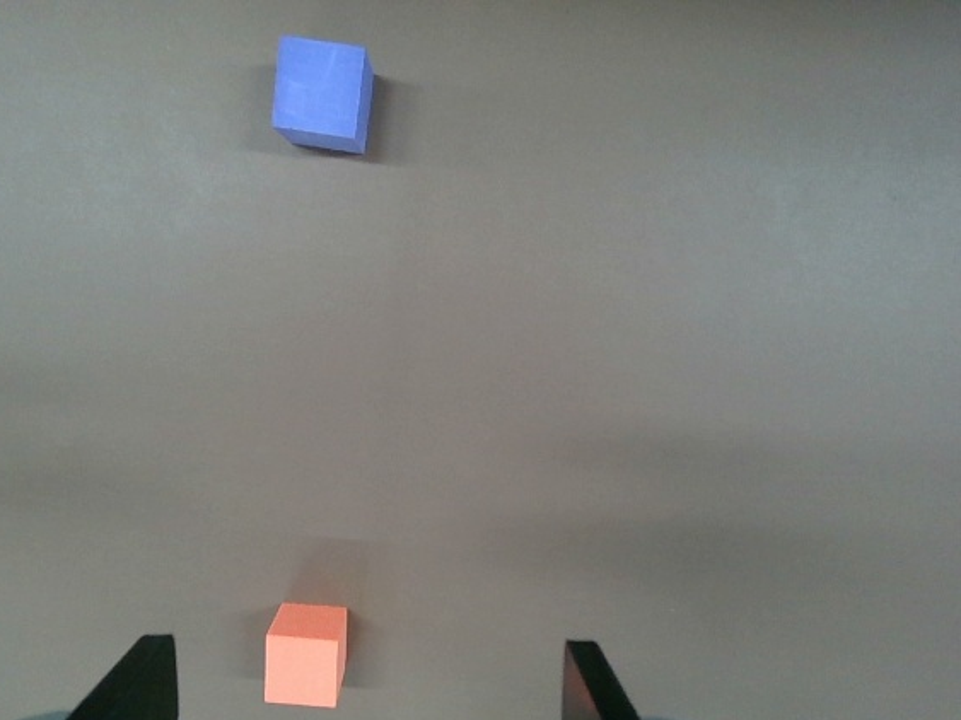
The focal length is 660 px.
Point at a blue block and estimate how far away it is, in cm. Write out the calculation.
Position in the image: (321, 77)
Endpoints: (275, 89), (370, 100)
Size in pixels = √((370 − 275)² + (100 − 89)²) = 96 px
Actual size ≈ 6.6 cm
Distance = focal length × actual size / size in pixels = 660 × 6.6 / 96 = 45.4 cm
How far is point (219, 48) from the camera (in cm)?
50.2
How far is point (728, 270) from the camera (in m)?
0.530
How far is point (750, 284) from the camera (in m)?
0.531
